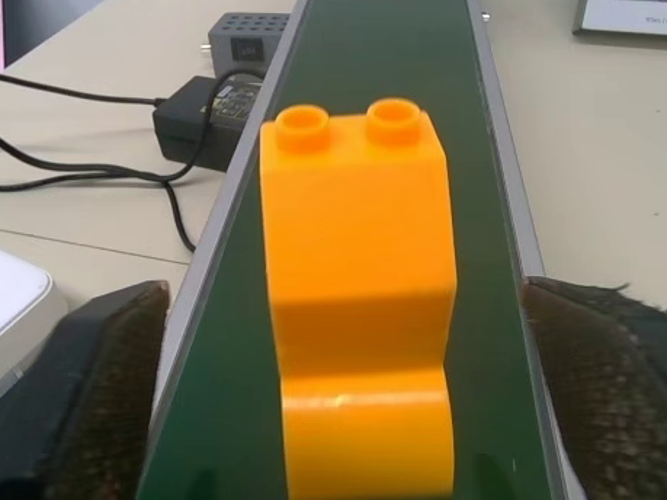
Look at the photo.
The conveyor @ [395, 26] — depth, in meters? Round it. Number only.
0.29
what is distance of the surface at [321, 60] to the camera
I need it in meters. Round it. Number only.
0.26
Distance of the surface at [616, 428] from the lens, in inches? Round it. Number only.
3
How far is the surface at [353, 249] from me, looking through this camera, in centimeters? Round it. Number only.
9
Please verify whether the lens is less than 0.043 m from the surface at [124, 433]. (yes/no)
No.
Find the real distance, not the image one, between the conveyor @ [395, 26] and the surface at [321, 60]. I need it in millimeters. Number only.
52
